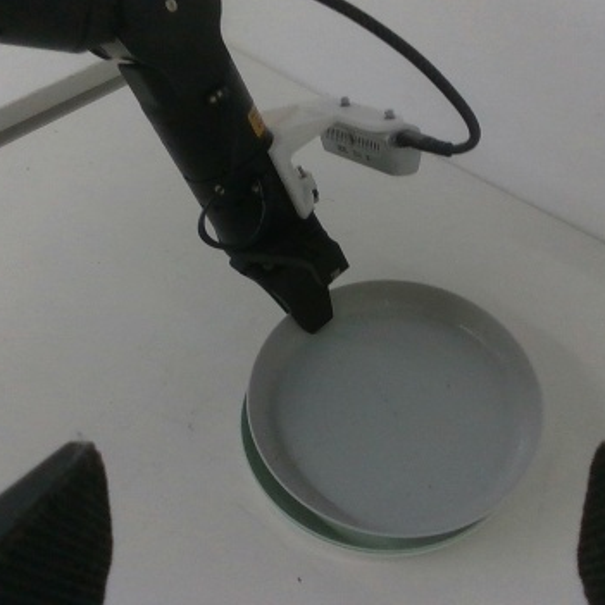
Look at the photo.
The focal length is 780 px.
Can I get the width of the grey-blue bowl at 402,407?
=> Roughly 19.7 cm
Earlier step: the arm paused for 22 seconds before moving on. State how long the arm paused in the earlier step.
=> 22 seconds
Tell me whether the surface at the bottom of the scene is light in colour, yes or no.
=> Yes, it's light.
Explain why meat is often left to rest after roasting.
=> Resting lets the juices settle back through the meat, so less runs out when it's cut.
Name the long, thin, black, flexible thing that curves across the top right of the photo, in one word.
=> Cable
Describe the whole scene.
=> A black robot arm with a white bracket and a small camera-like device reaches down to the rim of a shallow, round grey dish. The dish sits on top of a green one on a plain white surface. Dark gripper fingers show at the lower left and right edges of the view.
